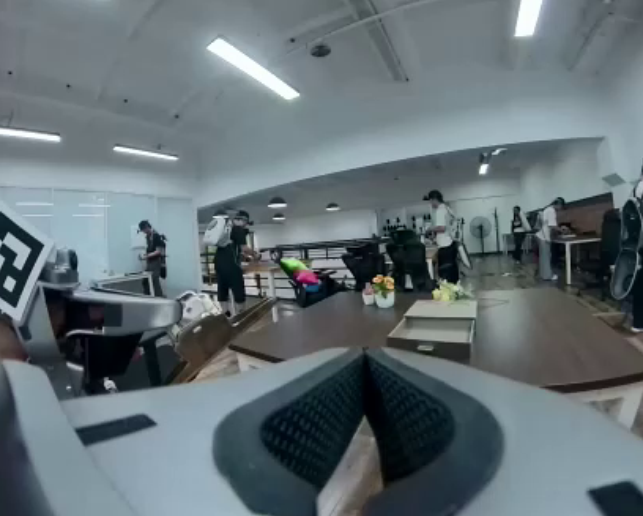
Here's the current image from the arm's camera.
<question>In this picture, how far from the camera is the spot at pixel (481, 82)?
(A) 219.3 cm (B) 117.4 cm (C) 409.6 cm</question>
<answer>(A) 219.3 cm</answer>
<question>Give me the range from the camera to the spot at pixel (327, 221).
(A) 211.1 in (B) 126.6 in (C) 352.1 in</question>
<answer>(A) 211.1 in</answer>
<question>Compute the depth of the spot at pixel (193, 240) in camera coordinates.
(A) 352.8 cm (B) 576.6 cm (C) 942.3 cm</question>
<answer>(B) 576.6 cm</answer>
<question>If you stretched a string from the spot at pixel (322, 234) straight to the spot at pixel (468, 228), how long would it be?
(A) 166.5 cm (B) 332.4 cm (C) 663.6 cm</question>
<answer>(B) 332.4 cm</answer>
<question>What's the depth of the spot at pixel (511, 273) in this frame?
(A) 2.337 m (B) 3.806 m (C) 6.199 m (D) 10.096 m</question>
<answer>(B) 3.806 m</answer>
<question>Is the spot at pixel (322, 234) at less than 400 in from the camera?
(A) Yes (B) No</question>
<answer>(A) Yes</answer>
